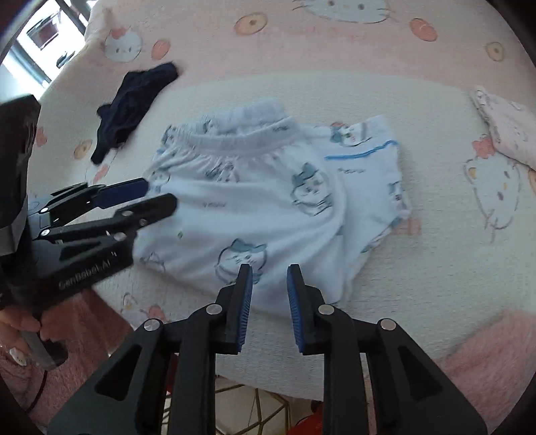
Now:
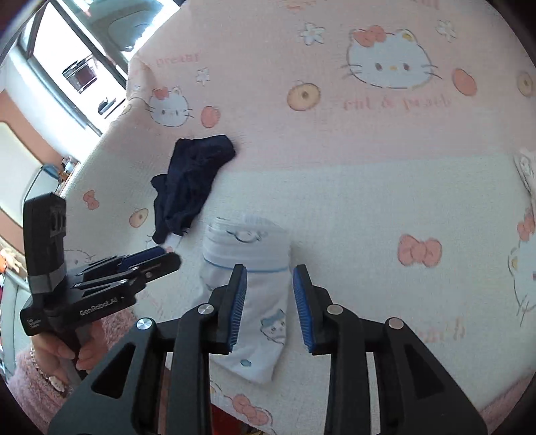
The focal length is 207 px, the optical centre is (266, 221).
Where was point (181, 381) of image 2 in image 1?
on the gripper
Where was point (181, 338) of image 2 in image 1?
on the gripper
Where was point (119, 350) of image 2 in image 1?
on the gripper
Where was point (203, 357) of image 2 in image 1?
on the gripper
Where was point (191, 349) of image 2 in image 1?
on the gripper
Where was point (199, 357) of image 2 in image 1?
on the gripper
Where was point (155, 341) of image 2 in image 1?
on the gripper
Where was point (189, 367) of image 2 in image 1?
on the gripper
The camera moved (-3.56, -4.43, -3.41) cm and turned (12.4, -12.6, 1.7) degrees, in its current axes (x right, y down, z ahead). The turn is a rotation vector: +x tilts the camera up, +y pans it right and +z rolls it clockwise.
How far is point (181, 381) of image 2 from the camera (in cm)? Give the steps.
Same point in image 1: it moves with the camera, so can't triangulate
Estimated depth ~ 4.2 cm
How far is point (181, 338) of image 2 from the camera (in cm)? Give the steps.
Same point in image 1: it moves with the camera, so can't triangulate
Estimated depth ~ 6.0 cm
